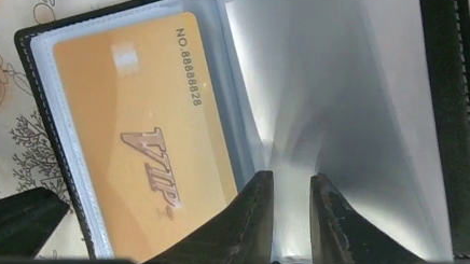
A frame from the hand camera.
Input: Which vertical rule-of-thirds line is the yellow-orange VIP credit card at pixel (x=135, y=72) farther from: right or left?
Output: Right.
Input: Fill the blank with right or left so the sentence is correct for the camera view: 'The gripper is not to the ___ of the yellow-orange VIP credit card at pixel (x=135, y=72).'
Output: Left.
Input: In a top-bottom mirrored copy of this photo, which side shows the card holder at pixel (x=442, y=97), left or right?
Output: Right.
